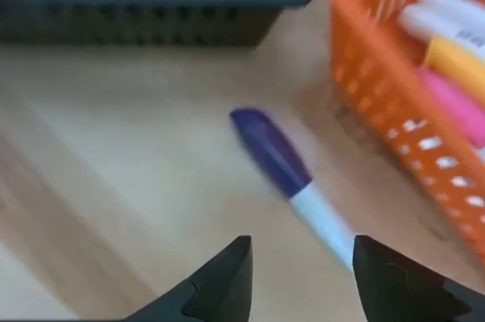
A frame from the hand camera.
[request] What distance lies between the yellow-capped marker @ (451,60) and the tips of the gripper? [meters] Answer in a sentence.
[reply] Measured from the fingertips, the yellow-capped marker @ (451,60) is 0.086m away.
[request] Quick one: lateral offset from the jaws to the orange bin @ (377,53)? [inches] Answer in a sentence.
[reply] Relative to the jaws, the side-to-side position of the orange bin @ (377,53) is 0.6in to the right.
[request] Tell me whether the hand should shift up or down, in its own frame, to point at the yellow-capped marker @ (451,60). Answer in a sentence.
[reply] To aim directly at the yellow-capped marker @ (451,60), the end effector must shift, in its own frame, up.
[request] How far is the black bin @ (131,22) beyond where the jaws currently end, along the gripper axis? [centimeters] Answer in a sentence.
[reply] Depth-wise, along the approach, the black bin @ (131,22) lies in front of the fingers by 1.7cm.
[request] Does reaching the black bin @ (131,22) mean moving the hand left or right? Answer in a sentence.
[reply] For alignment with the black bin @ (131,22), the direction of travel is left.
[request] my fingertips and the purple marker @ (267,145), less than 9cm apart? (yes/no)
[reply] yes
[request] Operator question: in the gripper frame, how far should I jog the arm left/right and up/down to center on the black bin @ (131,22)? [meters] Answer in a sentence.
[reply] The in-plane displacement from the gripper axis to the black bin @ (131,22) amounts to 0.053m to the left and 0.067m up.
